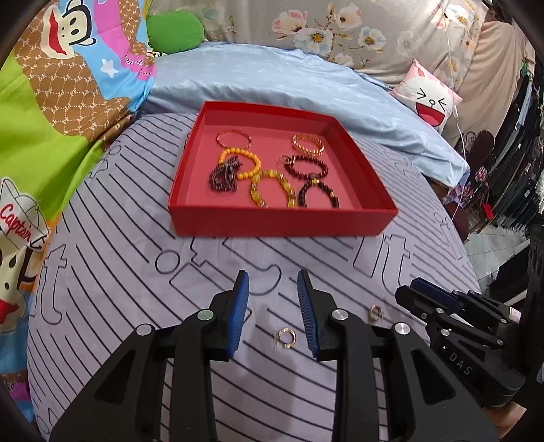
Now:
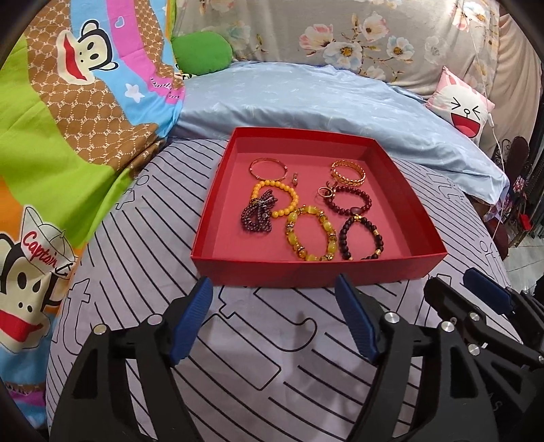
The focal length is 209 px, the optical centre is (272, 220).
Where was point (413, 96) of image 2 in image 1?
[380, 84]
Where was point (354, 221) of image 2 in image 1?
[312, 185]
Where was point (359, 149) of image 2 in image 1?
[319, 125]
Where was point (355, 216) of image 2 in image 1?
[313, 180]
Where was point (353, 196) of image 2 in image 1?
[311, 164]
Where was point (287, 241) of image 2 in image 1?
[251, 198]
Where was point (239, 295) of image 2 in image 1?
[208, 246]
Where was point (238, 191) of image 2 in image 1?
[206, 157]
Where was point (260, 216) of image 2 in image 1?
[227, 177]
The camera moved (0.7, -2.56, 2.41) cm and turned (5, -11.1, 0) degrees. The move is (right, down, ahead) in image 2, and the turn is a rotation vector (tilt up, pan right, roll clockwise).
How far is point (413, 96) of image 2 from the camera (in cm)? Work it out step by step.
In image 1: (380, 84)
Lens distortion: too large to triangulate
Depth ≈ 82.3 cm
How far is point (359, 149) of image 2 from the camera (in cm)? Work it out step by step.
In image 1: (319, 125)
Lens distortion: too large to triangulate
Depth ≈ 32.6 cm
